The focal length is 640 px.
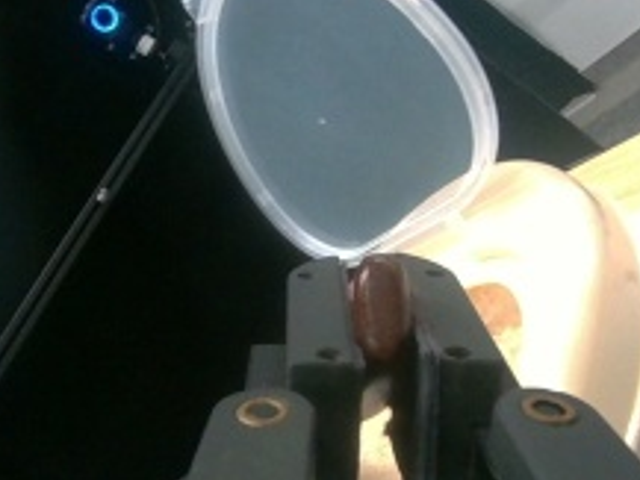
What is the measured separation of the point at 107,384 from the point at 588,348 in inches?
45.10

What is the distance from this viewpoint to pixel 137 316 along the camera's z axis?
1.233 metres

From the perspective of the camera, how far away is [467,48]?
0.195 meters

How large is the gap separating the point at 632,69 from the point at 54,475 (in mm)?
1770

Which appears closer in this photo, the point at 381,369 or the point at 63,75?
the point at 381,369

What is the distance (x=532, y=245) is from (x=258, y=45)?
14.2cm

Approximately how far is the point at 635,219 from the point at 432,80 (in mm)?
261

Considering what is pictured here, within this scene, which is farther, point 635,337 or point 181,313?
point 181,313

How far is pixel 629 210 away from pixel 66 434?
3.361ft

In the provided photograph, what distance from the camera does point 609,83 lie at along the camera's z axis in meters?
1.898

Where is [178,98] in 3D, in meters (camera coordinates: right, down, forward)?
(-0.305, -0.304, 1.395)

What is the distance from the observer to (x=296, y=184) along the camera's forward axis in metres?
0.310

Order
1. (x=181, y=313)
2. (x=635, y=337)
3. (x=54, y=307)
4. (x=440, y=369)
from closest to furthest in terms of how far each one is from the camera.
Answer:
(x=440, y=369)
(x=635, y=337)
(x=54, y=307)
(x=181, y=313)

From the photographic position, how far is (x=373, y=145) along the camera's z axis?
25.6 cm

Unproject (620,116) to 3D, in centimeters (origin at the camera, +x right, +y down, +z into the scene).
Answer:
(81.2, -33.2, 175.7)

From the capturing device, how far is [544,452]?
6.3cm

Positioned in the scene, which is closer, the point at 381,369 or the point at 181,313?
the point at 381,369

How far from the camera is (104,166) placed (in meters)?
1.288

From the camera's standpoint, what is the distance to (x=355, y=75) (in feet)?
0.780

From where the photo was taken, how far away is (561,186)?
0.205m

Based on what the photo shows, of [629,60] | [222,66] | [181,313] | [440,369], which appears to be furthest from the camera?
[629,60]

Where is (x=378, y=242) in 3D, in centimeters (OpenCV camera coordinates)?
(2.6, 0.2, 28.6)

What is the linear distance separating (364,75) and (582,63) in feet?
6.395
